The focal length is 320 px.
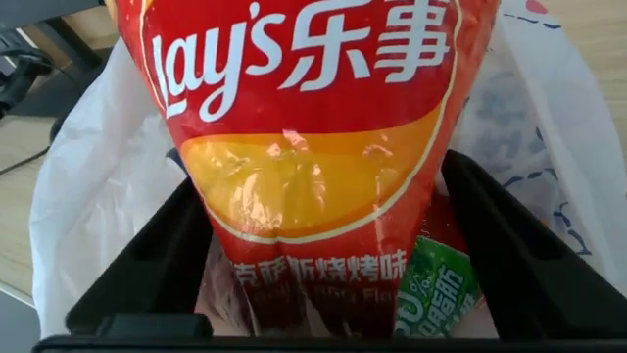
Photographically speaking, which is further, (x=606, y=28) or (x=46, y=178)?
(x=606, y=28)

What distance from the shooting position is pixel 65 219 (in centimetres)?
11.7

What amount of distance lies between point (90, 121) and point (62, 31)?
0.46m

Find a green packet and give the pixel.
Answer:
[443,288]

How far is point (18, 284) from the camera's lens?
22.6 cm

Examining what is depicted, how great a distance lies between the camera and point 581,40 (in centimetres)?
20.1

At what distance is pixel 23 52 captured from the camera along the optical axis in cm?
57.9

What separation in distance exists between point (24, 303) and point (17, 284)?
2.4 centimetres

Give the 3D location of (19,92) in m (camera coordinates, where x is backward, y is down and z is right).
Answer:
(-0.548, -0.149, -0.509)

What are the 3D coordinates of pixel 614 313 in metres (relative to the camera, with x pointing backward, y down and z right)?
(-0.062, 0.027, 0.060)

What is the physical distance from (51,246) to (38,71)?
66.9cm

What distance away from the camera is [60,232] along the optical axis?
11.5cm

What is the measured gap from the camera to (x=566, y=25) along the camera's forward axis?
218 millimetres

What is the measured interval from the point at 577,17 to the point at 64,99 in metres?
0.57

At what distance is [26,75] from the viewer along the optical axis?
57.0 cm

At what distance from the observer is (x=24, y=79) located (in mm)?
564
